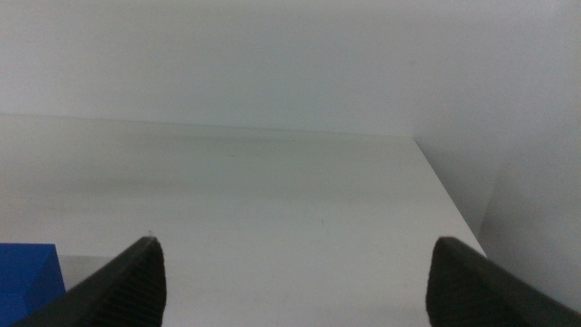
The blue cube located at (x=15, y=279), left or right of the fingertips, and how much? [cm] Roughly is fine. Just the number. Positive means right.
-17

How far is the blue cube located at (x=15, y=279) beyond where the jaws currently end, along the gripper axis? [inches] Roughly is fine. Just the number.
5

